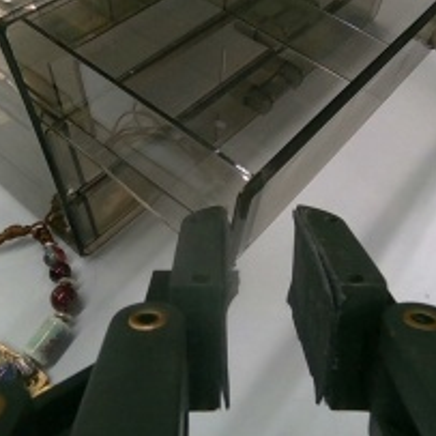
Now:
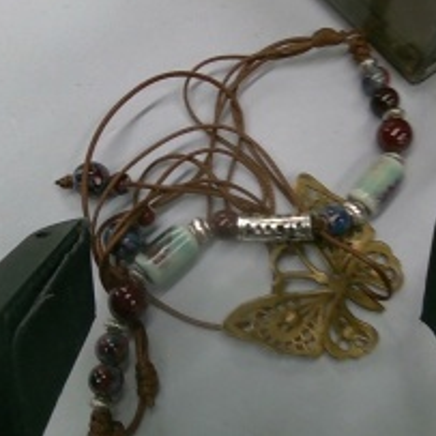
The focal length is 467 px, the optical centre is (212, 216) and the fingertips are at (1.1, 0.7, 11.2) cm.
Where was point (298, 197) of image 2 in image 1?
out of view
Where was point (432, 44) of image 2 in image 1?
[86, 224]
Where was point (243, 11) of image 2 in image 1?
out of view
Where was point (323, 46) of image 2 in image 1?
[14, 237]
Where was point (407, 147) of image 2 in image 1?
[74, 305]
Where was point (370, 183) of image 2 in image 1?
[37, 340]
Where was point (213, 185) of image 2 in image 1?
out of view
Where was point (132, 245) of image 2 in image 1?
out of view
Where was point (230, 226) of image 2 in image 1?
out of view
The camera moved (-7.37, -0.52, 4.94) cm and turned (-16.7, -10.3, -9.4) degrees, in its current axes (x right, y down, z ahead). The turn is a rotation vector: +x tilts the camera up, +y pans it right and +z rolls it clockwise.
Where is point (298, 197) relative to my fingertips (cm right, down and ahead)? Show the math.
Same point in image 1: out of view, so can't triangulate
Estimated depth ≈ 12.5 cm
Right of the camera = (x - centre x) × depth / focal length = (298 - 212) × 12.5 / 467 = 2.3 cm
Down from the camera = (y - centre y) × depth / focal length = (197 - 216) × 12.5 / 467 = -0.5 cm
Offset = (right, down, depth) - fingertips = (2.3, -0.5, 12.5) - (1.1, 0.7, 11.2) = (1.2, -1.2, 1.3) cm
Between the fingers? no
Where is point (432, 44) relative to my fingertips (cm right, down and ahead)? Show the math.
Same point in image 1: (86, 224)
Lens distortion: small
With the camera's turn undone = (86, 224) rotated by (16.7, 10.3, 9.4) degrees = (181, 72)
Disparity in x = 181 - 432 = -251 px
Pixels from centre = 181 - 212 = -31 px
Depth = (focal length × move right - pixels from centre × move ahead) / disparity = (467 × (-7.37) - (-31) × 4.94) / (-251) = (-3441.79 - (-153.14)) / (-251) = -3288.65 / (-251) = 13.1 cm
Right of the camera = (x - centre x) × depth / focal length = (432 - 212) × 13.1 / 467 = 6.2 cm
Down from the camera = (y - centre y) × depth / focal length = (44 - 216) × 13.1 / 467 = -4.8 cm
Offset = (right, down, depth) - fingertips = (6.2, -4.8, 13.1) - (1.1, 0.7, 11.2) = (5.1, -5.5, 1.9) cm
Between the fingers? no
